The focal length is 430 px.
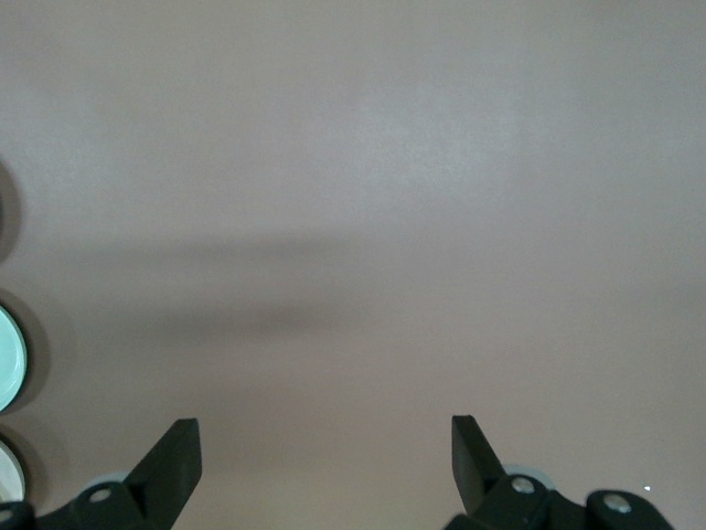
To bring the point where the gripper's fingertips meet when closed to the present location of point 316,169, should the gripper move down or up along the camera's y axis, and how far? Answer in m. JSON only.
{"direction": "up", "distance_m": 0.184}

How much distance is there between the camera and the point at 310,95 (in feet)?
1.74

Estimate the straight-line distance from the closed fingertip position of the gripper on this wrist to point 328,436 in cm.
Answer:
48.9

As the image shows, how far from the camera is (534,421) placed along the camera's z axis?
2.021 feet

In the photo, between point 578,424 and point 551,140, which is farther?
point 578,424

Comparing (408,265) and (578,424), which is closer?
(408,265)

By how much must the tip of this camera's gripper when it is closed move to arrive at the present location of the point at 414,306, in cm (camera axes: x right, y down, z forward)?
(9.0, -0.6, 41.9)

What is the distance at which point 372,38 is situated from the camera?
1.704ft

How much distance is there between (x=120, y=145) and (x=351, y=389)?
17.50 inches

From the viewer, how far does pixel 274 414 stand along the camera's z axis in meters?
0.61

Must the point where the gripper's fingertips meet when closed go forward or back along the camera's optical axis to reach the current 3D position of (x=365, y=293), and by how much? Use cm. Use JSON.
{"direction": "forward", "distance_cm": 41.5}

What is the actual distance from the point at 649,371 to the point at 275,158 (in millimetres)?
600

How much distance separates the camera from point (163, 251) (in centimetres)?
56.5

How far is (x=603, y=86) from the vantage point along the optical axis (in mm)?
533

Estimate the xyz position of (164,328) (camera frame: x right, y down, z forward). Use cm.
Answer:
(-26.2, 8.5, 58.3)

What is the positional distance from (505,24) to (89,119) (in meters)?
0.53

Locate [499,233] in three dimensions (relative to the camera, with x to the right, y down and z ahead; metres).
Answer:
(0.191, -0.044, 0.567)

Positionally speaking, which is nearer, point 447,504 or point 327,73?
point 327,73

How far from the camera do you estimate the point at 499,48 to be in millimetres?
523

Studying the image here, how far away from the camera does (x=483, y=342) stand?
0.59m

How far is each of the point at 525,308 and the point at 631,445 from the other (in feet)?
0.89

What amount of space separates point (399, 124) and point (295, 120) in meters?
0.13

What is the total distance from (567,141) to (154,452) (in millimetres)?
577

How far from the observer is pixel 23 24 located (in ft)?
1.68

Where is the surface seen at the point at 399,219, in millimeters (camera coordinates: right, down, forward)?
(58, -62, 561)
